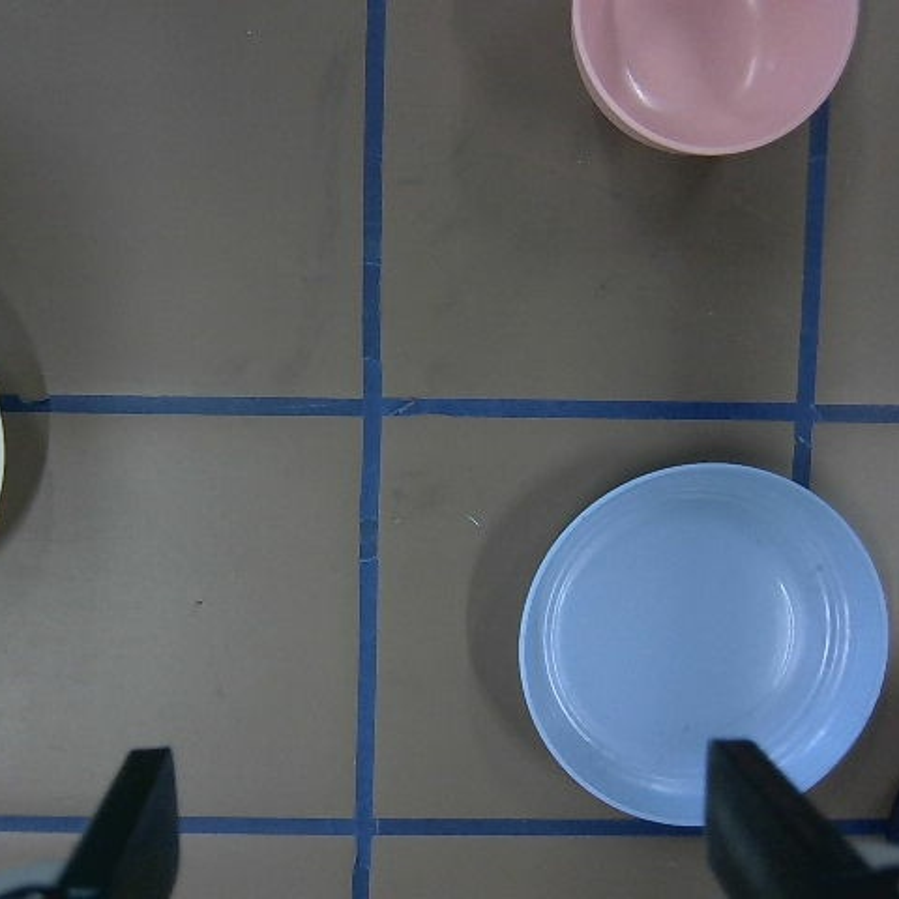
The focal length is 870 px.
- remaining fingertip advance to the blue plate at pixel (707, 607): 12.6 inches
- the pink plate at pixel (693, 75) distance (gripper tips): 16.5 inches
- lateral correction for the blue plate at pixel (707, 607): Right
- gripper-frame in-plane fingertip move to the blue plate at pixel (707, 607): Right: 6.9 inches and down: 2.6 inches
